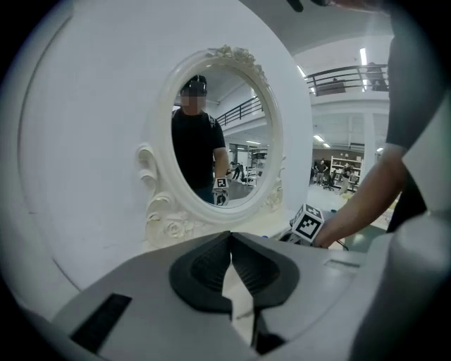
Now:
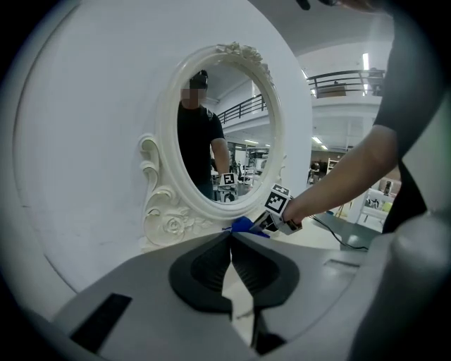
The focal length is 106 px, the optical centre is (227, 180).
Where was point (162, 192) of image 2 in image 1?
[161, 199]
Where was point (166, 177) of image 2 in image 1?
[164, 184]
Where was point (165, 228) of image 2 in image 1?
[166, 232]
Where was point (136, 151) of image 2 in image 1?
[134, 161]
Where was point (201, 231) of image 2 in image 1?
[201, 234]
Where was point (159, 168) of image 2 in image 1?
[157, 175]
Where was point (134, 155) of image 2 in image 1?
[132, 164]
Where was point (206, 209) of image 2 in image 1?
[205, 213]
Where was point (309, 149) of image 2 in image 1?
[309, 148]
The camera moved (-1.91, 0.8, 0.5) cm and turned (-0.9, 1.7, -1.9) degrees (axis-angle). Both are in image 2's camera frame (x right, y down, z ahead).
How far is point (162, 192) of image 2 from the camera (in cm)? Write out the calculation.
In image 1: (161, 199)
Lens distortion: too large to triangulate
Estimated depth ≈ 24.5 cm
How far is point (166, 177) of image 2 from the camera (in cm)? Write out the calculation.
In image 1: (164, 184)
Lens distortion: too large to triangulate
Estimated depth ≈ 24.5 cm
